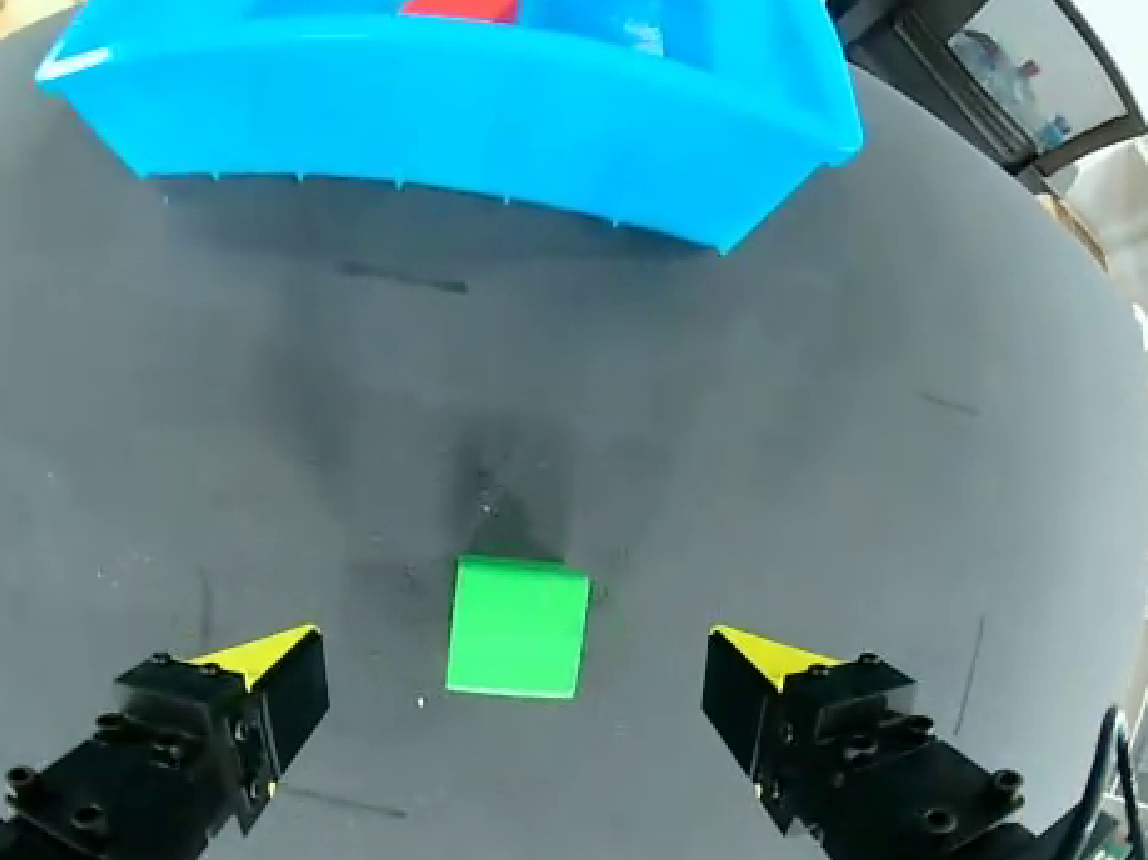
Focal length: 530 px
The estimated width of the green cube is 1.1 inches.
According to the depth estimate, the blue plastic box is 4.6 inches from the camera.
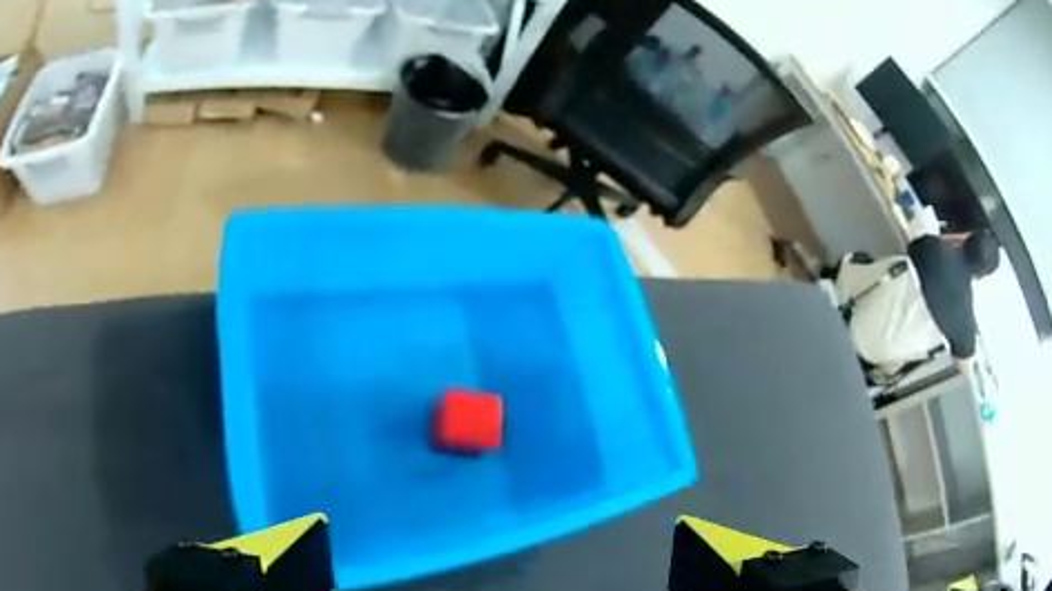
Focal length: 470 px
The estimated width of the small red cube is 1.5 inches.
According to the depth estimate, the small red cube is 9.5 inches from the camera.
